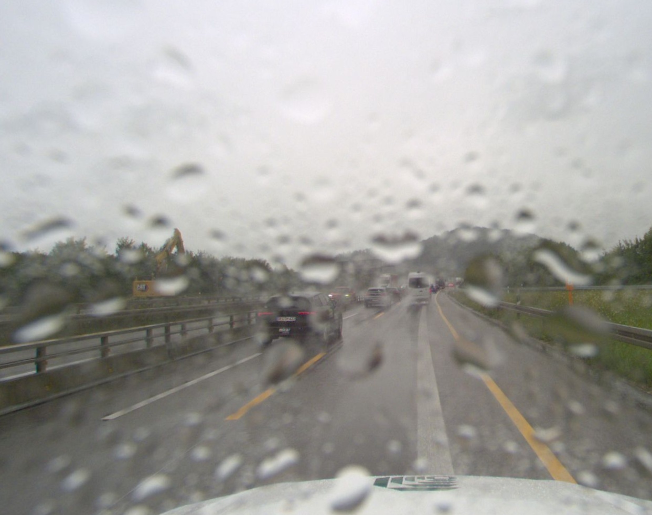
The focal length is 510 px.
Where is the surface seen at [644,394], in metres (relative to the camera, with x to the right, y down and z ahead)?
(4.39, 1.85, 6.30)

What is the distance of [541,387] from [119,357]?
7.31 m

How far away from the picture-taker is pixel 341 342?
13.1m

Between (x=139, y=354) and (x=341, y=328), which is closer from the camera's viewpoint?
(x=139, y=354)

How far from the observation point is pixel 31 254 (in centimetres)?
5863

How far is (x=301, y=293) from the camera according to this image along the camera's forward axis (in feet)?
43.8

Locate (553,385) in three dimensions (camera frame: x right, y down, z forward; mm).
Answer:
(3375, 1870, 6990)

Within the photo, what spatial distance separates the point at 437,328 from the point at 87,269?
184ft

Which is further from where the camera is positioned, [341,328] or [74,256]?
[74,256]

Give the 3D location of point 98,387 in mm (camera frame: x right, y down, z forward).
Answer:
(-3685, 2164, 9160)

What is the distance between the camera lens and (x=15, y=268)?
5482 centimetres

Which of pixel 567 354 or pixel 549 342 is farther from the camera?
pixel 549 342

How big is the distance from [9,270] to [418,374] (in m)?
53.0

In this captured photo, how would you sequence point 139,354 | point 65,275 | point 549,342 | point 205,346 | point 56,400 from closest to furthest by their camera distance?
1. point 56,400
2. point 139,354
3. point 549,342
4. point 205,346
5. point 65,275

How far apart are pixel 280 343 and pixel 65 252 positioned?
56.8m

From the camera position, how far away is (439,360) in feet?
32.8

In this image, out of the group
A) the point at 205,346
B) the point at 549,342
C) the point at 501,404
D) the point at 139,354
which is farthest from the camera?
the point at 205,346

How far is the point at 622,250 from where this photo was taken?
53.2m

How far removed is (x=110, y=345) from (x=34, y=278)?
5037 cm

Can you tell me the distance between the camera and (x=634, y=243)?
51282 millimetres

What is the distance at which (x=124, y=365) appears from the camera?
9767 mm

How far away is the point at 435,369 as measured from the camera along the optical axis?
8.96 metres

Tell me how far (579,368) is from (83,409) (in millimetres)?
9634
